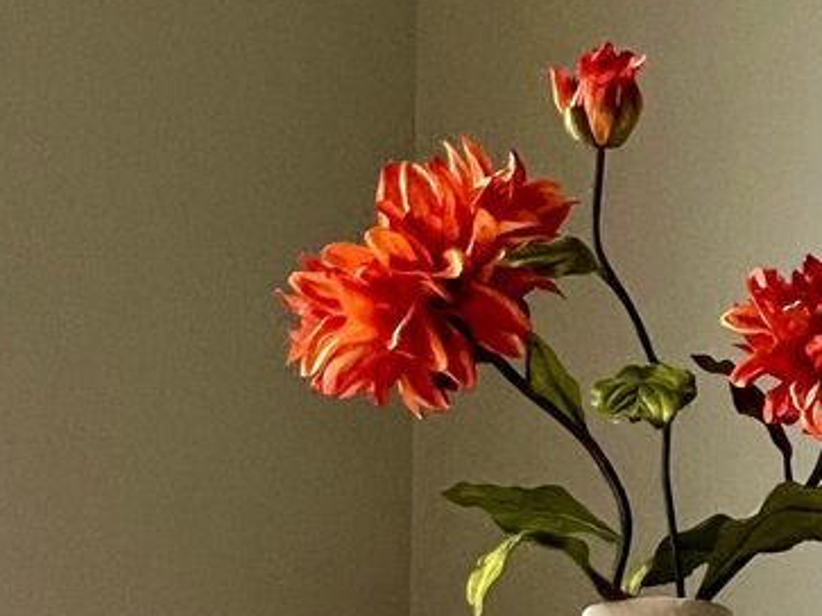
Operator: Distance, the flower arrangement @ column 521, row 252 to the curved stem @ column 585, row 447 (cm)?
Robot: 10 cm
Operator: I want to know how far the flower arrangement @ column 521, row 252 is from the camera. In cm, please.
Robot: 130 cm
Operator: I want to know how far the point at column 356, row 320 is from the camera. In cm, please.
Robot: 126 cm
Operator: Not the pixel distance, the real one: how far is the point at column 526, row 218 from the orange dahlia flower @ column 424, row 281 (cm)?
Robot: 5 cm
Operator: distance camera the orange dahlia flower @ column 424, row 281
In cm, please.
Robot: 127 cm
